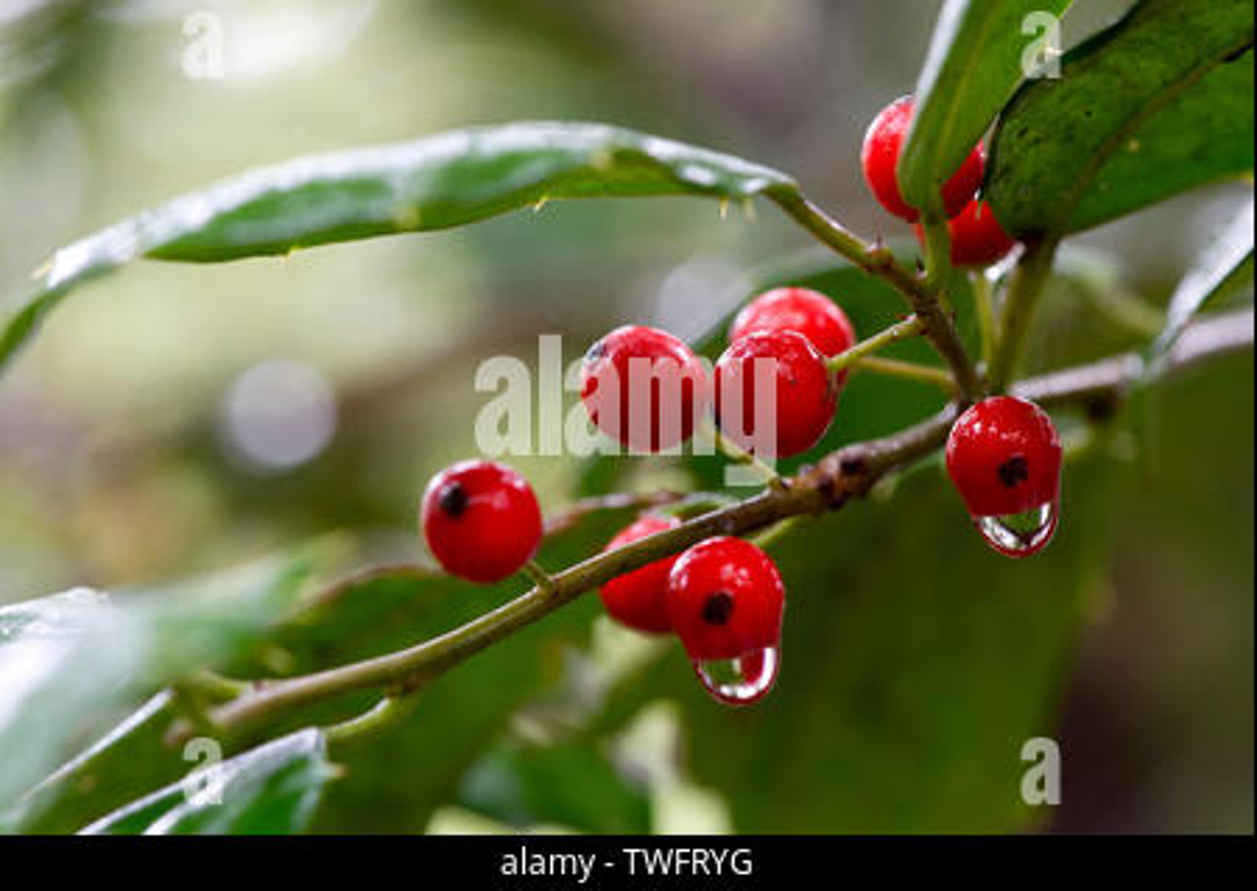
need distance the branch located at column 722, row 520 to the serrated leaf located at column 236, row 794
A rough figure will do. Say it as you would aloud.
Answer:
four centimetres
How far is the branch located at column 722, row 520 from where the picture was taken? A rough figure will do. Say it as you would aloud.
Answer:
fourteen centimetres
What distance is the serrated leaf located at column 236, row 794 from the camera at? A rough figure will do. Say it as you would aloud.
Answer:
thirteen centimetres
